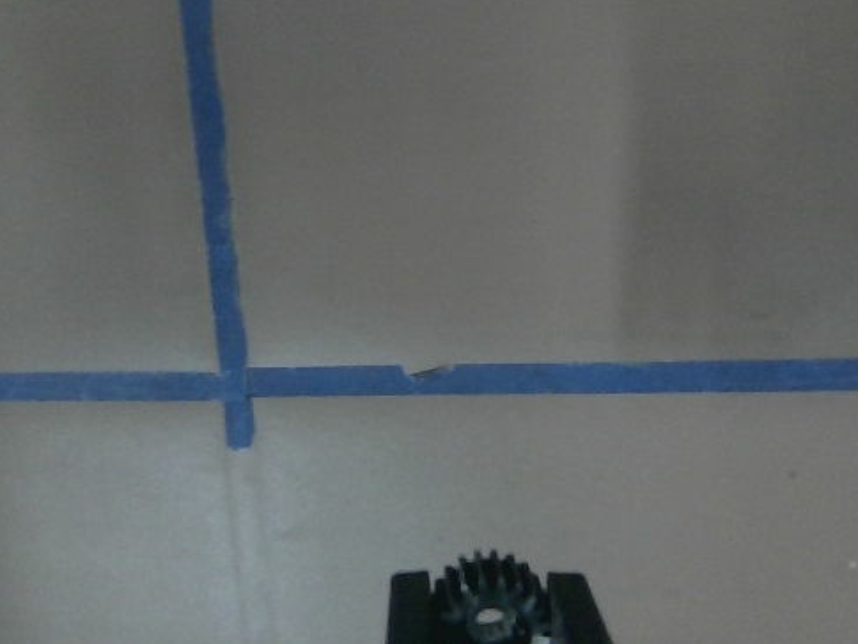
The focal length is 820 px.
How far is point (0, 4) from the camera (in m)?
0.249
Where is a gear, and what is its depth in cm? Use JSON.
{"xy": [491, 607], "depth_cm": 14.4}
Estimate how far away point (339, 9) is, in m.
0.237
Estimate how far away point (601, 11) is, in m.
0.229
